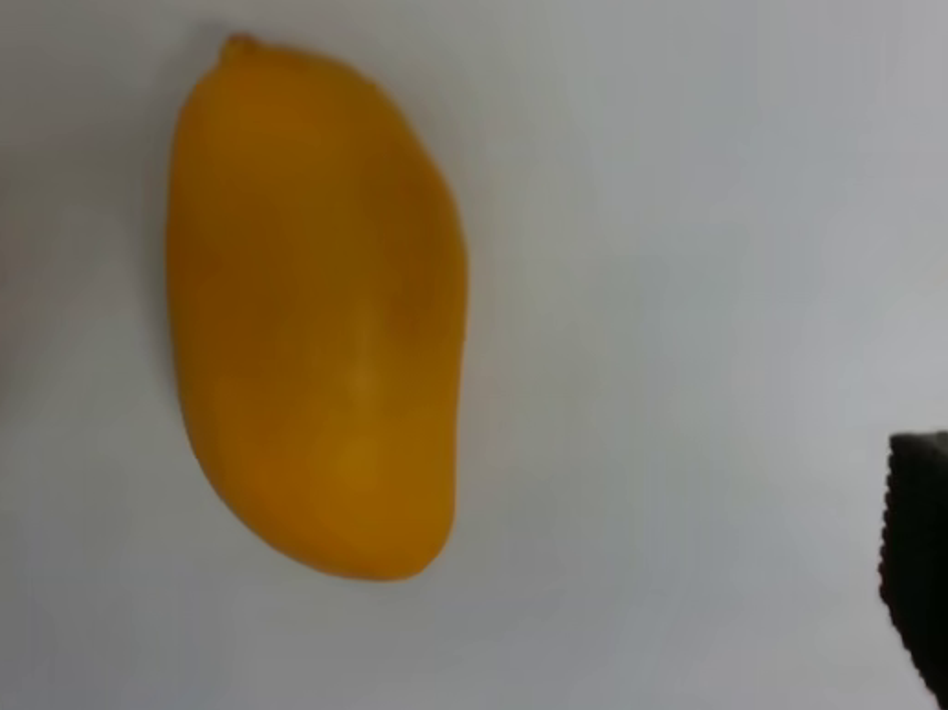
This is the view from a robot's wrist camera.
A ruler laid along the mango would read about 12 centimeters.
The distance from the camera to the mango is 24 centimeters.
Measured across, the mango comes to 7 centimeters.
